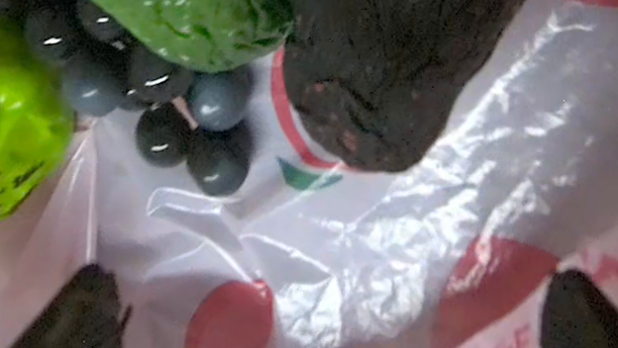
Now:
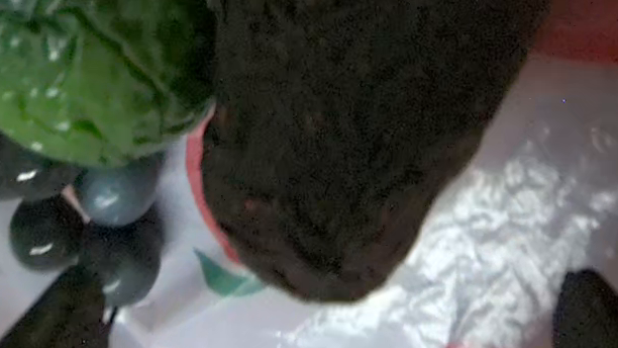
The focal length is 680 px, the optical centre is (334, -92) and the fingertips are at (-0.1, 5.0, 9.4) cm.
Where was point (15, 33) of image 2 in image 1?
out of view
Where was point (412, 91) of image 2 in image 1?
out of view
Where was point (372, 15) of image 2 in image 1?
out of view
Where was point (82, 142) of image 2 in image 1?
[198, 43]
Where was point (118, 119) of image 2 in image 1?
[224, 26]
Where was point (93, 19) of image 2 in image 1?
out of view
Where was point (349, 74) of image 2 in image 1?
out of view
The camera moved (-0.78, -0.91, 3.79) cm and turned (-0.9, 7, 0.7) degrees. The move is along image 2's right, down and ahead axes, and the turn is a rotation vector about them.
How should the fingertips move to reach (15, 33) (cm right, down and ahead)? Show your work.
Match in image 1: out of view, so can't triangulate
Estimated depth ≈ 9.6 cm
Right of the camera = (x − centre x) × depth ÷ focal length = (15 − 334) × 9.6 ÷ 680 = -4.5 cm
Down from the camera = (y − centre y) × depth ÷ focal length = (33 − (-92)) × 9.6 ÷ 680 = 1.8 cm
Offset = (right, down, depth) − fingertips = (-4.5, 1.8, 9.6) − (-0.1, 5.0, 9.4) = (-4.4, -3.2, 0.2) cm
Would the fingertips close on that exact spot? no
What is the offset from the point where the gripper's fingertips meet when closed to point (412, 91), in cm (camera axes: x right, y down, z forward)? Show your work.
Match in image 1: out of view, so can't triangulate
Estimated depth ≈ 8.6 cm
Right of the camera = (x − centre x) × depth ÷ focal length = (412 − 334) × 8.6 ÷ 680 = 1.0 cm
Down from the camera = (y − centre y) × depth ÷ focal length = (91 − (-92)) × 8.6 ÷ 680 = 2.3 cm
Offset = (right, down, depth) − fingertips = (1.0, 2.3, 8.6) − (-0.1, 5.0, 9.4) = (1.1, -2.7, -0.8) cm
Would the fingertips close on that exact spot? no
